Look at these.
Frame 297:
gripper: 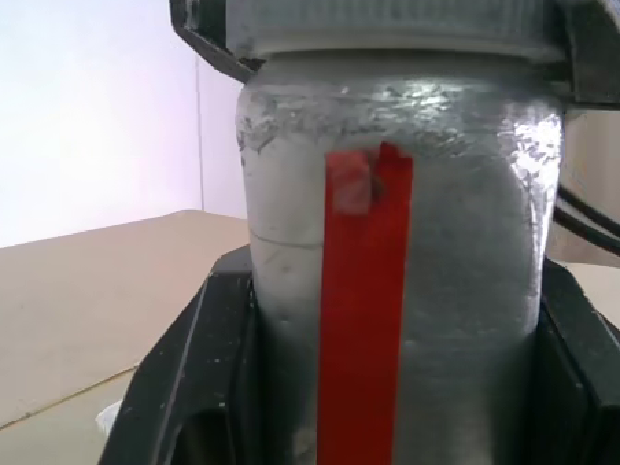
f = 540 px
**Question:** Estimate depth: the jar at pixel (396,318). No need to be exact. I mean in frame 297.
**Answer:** 62 millimeters

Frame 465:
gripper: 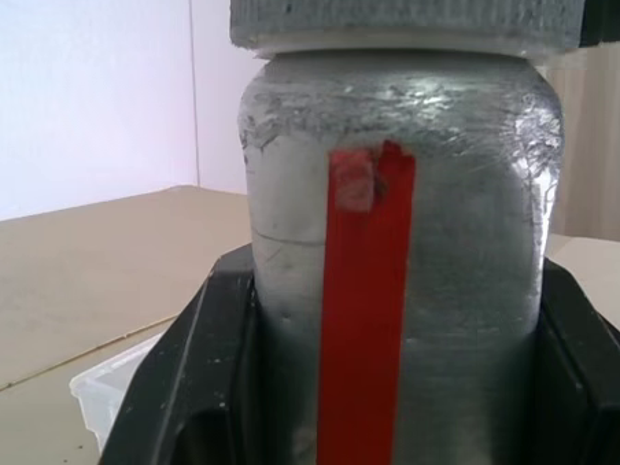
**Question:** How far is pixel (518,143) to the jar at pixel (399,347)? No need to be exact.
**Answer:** 27 millimeters

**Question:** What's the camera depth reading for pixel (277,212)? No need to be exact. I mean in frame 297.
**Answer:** 65 millimeters

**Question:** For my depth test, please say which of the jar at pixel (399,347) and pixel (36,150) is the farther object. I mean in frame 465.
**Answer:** pixel (36,150)

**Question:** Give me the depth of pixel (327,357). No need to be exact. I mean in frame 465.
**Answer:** 64 millimeters

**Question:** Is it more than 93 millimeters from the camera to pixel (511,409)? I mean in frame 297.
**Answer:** nope

